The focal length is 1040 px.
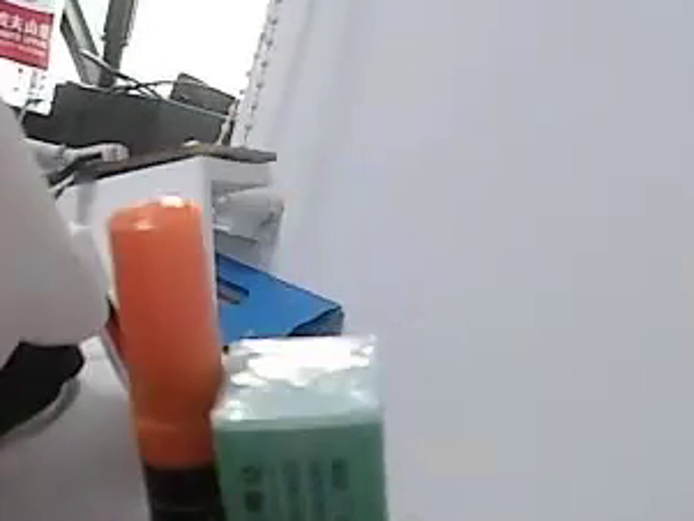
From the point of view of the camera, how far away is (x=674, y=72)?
53.3cm

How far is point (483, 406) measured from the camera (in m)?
0.57

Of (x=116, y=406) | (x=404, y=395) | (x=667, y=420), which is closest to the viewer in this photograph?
(x=116, y=406)

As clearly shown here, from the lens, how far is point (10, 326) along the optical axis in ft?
0.44

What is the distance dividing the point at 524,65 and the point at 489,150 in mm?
49

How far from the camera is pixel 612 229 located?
53.9cm

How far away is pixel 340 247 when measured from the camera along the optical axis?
0.65 meters

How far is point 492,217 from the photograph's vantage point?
0.59 meters

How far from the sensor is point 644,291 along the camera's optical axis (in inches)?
20.54

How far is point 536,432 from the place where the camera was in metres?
0.55

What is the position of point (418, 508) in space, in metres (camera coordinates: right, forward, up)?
(0.041, 0.581, -0.141)

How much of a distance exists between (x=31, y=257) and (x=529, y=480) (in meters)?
0.44

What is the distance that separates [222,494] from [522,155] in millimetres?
489

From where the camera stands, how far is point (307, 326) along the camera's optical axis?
642 mm

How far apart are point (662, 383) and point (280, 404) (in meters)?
0.43

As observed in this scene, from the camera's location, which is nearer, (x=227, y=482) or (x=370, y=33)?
(x=227, y=482)

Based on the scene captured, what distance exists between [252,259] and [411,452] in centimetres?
19.0

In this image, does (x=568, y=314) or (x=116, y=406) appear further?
(x=568, y=314)

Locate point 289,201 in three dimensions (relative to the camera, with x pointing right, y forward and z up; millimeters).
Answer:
(-38, 692, 38)

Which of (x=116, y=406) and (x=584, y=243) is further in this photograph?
(x=584, y=243)

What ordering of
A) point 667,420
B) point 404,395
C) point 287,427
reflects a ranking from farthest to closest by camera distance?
point 404,395
point 667,420
point 287,427

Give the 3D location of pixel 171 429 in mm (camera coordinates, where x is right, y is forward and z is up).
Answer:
(-20, 115, -19)
